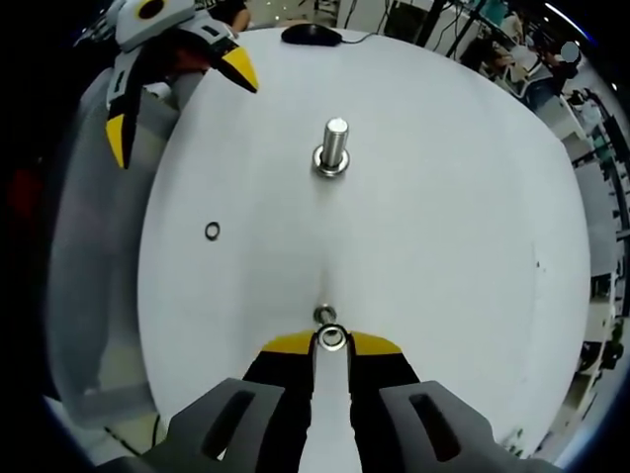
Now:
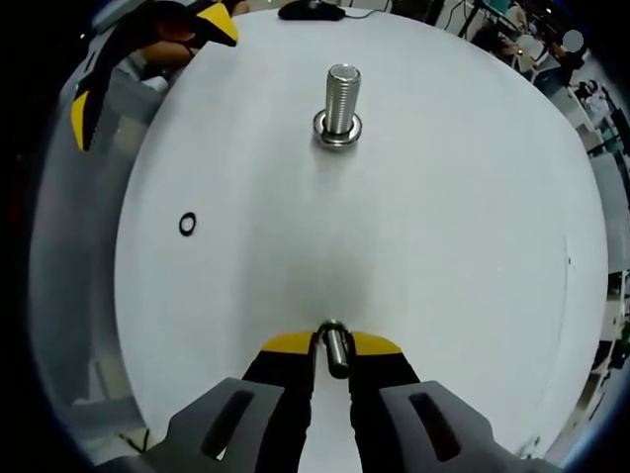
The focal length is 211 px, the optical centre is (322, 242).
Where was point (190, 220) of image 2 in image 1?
[214, 228]
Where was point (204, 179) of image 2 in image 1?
[224, 196]
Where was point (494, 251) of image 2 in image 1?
[458, 257]
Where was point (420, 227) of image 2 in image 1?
[393, 237]
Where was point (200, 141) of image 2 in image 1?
[218, 162]
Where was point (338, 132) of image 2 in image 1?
[331, 164]
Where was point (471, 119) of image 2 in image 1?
[446, 144]
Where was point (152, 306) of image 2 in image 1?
[176, 299]
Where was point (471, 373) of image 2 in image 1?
[441, 357]
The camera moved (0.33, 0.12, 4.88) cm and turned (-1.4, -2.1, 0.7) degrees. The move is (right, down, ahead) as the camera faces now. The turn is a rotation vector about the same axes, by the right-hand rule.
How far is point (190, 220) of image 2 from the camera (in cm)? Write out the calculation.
Same point in image 1: (214, 228)
Lens distortion: too large to triangulate
Depth by eye ≈ 14.0 cm
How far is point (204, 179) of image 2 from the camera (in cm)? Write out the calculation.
Same point in image 1: (224, 196)
Lens distortion: too large to triangulate
Depth by eye ≈ 14.5 cm
